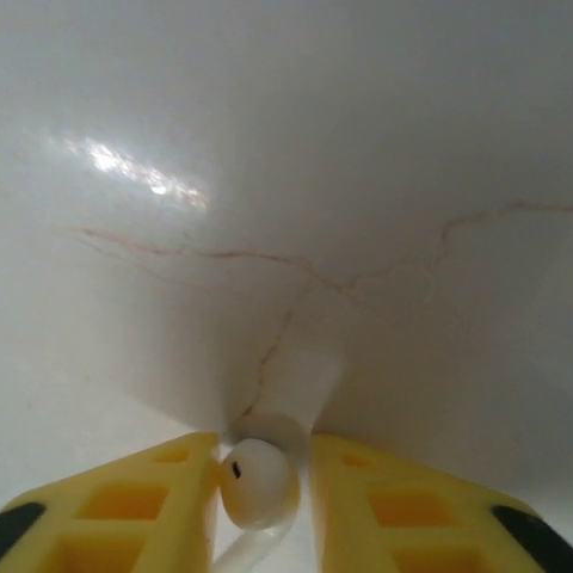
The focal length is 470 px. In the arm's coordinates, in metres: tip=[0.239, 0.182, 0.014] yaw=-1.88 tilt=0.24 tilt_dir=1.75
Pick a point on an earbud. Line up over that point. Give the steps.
Earbud: pixel (257, 476)
Spot straight below the gripper: (265, 454)
Offset right in the picture ≈ 0.000 m
Offset up in the picture ≈ 0.004 m
Picture right, in the arm's axes = (cos(yaw), sin(yaw)) = (cos(-1.88), sin(-1.88)) = (-0.304, -0.953)
Picture up, in the arm's axes = (-sin(yaw), cos(yaw)) = (0.953, -0.304)
Move = offset right · picture right + offset up · picture up = 0.000 · (-0.304, -0.953) + 0.004 · (0.953, -0.304) = (0.004, -0.001) m
Goal = tip + move = (0.239, 0.182) + (0.004, -0.001) = (0.243, 0.181) m
Distance to move = √(0.004² + (-0.001)²) = 0.004 m
Lined up to begin with (within 0.02 m)? 0.004 < 0.02, so yes
